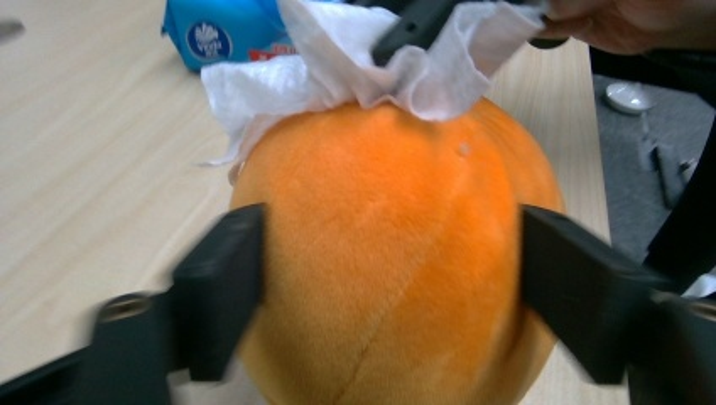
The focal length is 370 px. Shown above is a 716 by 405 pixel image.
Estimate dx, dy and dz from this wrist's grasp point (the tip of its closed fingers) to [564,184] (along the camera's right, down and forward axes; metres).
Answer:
(0.123, -0.019, 0.120)

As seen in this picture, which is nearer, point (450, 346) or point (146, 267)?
point (450, 346)

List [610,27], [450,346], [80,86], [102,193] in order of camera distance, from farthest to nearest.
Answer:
[80,86] → [102,193] → [610,27] → [450,346]

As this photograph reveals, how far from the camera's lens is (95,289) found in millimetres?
177

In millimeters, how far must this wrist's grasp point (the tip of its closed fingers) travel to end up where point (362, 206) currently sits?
35

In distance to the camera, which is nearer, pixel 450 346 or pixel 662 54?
pixel 450 346

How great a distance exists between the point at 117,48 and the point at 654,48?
0.39 metres

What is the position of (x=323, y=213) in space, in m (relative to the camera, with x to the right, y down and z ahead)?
(-0.008, 0.002, 0.081)

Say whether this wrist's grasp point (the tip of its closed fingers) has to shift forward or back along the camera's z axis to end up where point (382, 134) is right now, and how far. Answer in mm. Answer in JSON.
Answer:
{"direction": "back", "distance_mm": 20}

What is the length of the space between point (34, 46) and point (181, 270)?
15.19 inches

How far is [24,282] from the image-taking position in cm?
17.8

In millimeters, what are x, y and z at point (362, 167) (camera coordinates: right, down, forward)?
(1, -8, 82)

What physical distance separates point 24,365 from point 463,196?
19.3 centimetres

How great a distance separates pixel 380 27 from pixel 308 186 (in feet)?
0.16

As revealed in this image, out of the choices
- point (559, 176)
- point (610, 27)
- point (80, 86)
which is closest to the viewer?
point (610, 27)

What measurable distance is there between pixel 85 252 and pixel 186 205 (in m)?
0.05

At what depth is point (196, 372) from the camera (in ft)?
0.21

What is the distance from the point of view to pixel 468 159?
0.09 metres

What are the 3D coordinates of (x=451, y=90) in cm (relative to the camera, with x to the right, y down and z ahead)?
(2.4, -2.9, 9.6)

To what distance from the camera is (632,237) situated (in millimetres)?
1021

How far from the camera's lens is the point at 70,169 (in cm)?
22.6

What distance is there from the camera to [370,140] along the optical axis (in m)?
0.09

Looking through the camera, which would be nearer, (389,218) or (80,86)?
(389,218)

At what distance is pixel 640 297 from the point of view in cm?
6.1

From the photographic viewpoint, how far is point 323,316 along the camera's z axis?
76 mm

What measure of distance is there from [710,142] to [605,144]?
1088 millimetres

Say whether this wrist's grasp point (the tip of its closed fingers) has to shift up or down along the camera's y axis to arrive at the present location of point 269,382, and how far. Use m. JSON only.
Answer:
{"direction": "down", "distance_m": 0.034}
